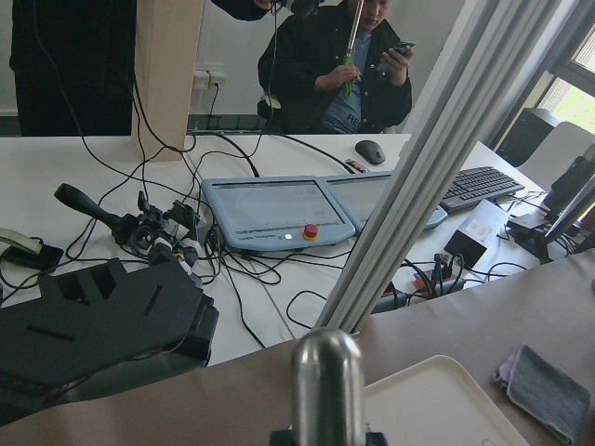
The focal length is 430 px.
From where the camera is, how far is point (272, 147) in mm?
976

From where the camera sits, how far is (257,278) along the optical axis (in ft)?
2.329

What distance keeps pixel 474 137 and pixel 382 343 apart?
267mm

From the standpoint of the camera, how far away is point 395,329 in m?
0.543

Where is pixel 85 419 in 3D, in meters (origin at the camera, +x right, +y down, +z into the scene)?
(-0.188, 0.172, 0.381)

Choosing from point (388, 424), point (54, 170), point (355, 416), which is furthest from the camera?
point (54, 170)

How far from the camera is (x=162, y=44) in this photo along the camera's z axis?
78.4cm

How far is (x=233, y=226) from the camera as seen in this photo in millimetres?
785

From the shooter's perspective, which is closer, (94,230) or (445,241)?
(94,230)

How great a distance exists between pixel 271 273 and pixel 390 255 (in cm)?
31.6

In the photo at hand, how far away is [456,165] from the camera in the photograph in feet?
1.323

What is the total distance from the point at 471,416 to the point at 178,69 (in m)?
0.748

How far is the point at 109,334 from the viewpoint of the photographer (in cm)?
41.4

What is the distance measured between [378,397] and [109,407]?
276 mm

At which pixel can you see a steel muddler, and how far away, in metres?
[325, 380], 0.128 metres

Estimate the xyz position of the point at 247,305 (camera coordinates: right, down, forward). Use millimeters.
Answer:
(-74, 118, 637)

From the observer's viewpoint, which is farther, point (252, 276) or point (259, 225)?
point (259, 225)

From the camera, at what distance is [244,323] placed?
1.945ft
